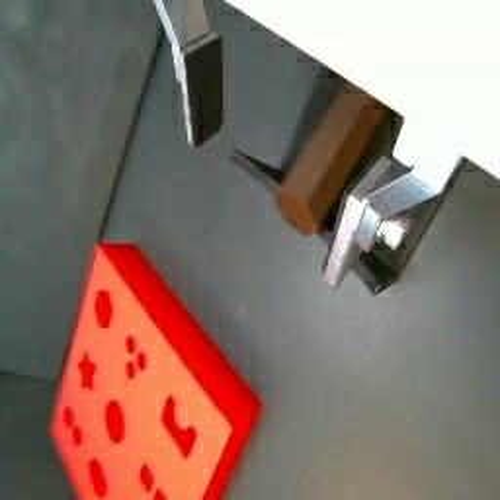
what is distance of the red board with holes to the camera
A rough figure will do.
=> 12 inches
